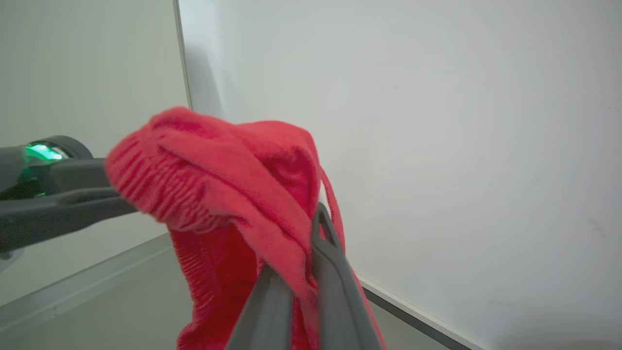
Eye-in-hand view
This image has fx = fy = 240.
Prompt: The spot at (109, 28) is how far from the camera in mm?
Response: About 627mm

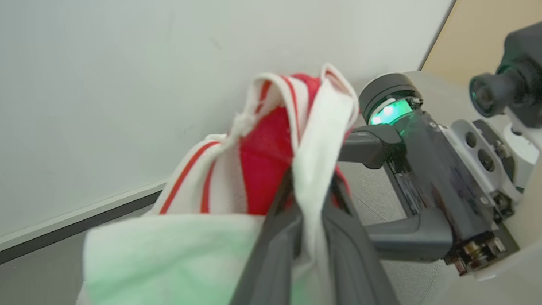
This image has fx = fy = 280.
Prompt: The spot at (436, 213) is how far from the camera in mm?
Response: About 139mm

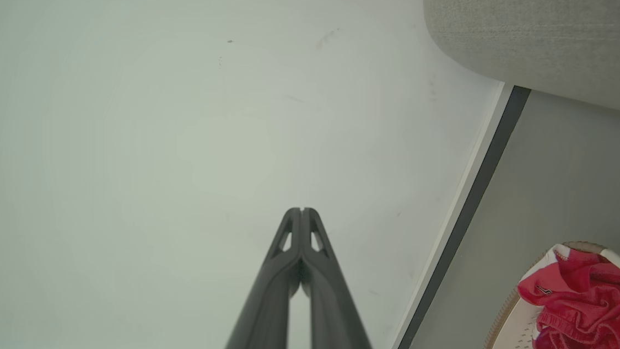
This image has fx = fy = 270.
Prompt: The spot at (424, 140) is how far from the camera in mm?
Response: About 595mm

